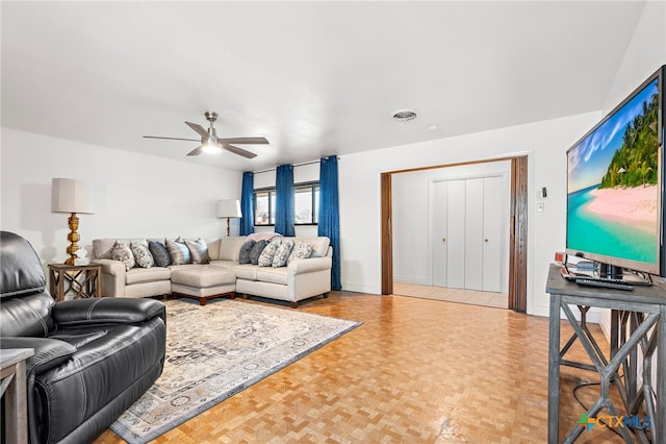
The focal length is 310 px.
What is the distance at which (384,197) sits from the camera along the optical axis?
16.5ft

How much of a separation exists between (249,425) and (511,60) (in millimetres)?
2983

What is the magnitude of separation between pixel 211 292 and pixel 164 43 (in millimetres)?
3220

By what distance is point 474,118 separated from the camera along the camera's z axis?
3.55 metres

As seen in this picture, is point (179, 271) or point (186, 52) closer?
point (186, 52)

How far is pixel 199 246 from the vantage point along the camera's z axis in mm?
5441

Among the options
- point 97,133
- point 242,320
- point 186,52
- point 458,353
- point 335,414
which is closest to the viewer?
point 335,414

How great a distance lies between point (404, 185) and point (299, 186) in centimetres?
206

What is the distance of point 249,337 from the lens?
2.96 metres

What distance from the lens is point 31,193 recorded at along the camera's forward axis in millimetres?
4125

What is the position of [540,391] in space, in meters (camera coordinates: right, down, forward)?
(1.32, 1.07, 1.96)

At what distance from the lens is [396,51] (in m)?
2.19

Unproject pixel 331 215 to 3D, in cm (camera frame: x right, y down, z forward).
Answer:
(-3, -12, 542)

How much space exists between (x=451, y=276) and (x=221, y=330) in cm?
412

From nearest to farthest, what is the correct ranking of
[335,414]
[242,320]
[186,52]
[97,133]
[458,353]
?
[335,414] → [186,52] → [458,353] → [242,320] → [97,133]

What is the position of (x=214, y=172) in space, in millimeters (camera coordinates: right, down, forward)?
(-2432, -1018, 6375)

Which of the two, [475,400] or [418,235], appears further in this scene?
[418,235]

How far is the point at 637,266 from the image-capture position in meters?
1.29

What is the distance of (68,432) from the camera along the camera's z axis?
4.19 ft

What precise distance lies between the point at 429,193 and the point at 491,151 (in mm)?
1892

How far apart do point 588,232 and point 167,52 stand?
9.74ft

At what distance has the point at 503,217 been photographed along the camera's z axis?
514 centimetres

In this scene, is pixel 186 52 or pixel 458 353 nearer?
pixel 186 52
